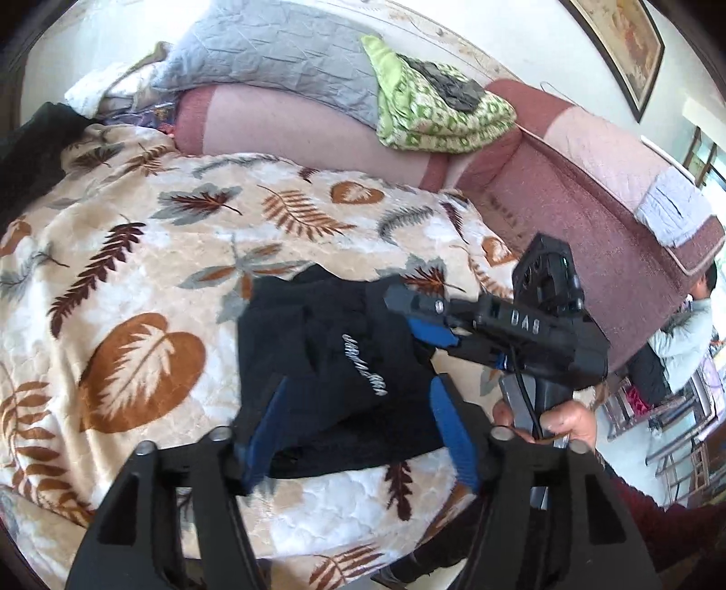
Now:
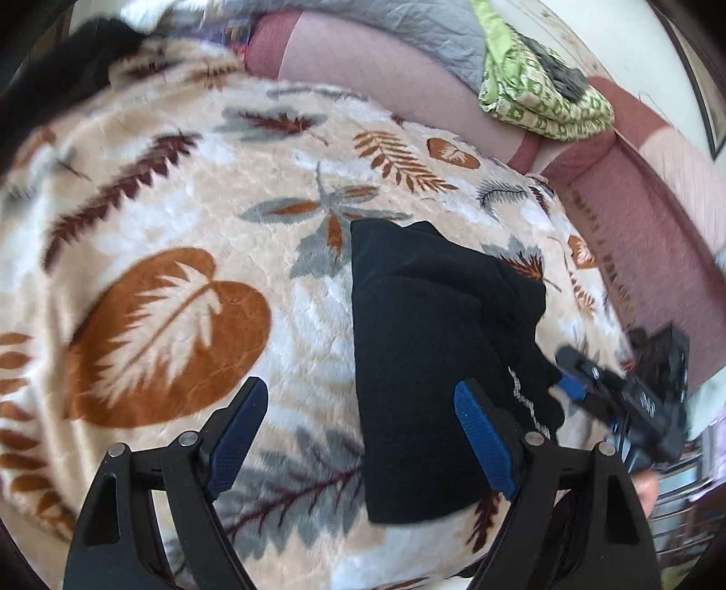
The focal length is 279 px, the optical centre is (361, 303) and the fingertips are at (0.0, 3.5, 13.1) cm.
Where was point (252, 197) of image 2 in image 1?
[186, 271]
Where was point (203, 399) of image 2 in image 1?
[168, 406]
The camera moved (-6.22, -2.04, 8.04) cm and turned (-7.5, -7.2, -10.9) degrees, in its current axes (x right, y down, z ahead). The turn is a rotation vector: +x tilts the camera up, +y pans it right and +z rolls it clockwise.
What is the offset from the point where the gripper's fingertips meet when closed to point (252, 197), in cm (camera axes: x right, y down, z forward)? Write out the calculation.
Match in image 1: (186, 271)
Lens distortion: too large to triangulate
Depth by eye ≈ 21.5 cm
Right of the camera ≈ -9.5 cm
Down from the camera ≈ -9.2 cm
Offset = (right, down, depth) - fingertips = (-9.5, -9.2, 21.5) - (0.0, 3.5, 13.1) = (-9.5, -12.7, 8.4) cm
Is that point where the fingertips would close? no
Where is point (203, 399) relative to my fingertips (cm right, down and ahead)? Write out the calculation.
Match in image 1: (168, 406)
Lens distortion: too large to triangulate
Depth by eye ≈ 12.5 cm
Right of the camera ≈ -8.4 cm
Down from the camera ≈ 5.1 cm
Offset = (right, down, depth) - fingertips = (-8.4, 5.1, 12.5) - (0.0, 3.5, 13.1) = (-8.4, 1.6, -0.6) cm
Is that point where the fingertips would close? no
